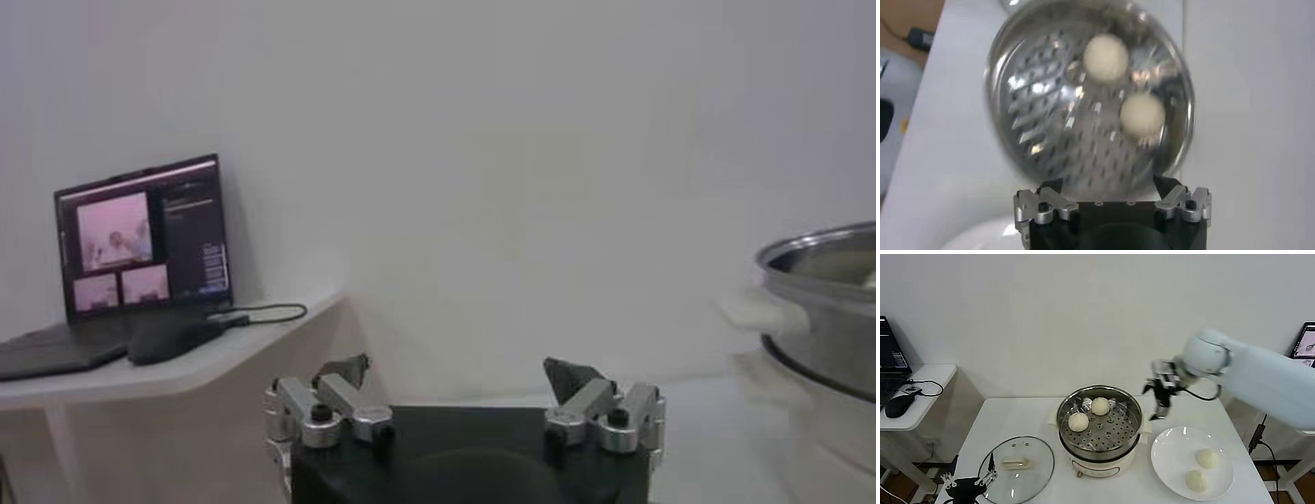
<question>Quick sanity check: the laptop at 131,253 more than 190 cm out from the camera? Return JSON.</question>
<answer>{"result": false}</answer>
<question>The point at 502,51 is how far from the camera in cm? Return JSON.</question>
<answer>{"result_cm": 64.6}</answer>
<question>I'm wondering how far the point at 76,363 is from the laptop at 131,253. Measure in cm. Return JSON.</question>
<answer>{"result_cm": 34.6}</answer>
<question>From the camera's viewpoint, is the point at 644,160 closer in than the point at 161,329? Return JSON.</question>
<answer>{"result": false}</answer>
<question>how far between the point at 502,51 and the point at 161,329
Measure in cm. Return JSON.</question>
<answer>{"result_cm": 57.2}</answer>
<question>Is the point at 253,205 nearer than 200 cm to the camera or not? Return JSON.</question>
<answer>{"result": true}</answer>
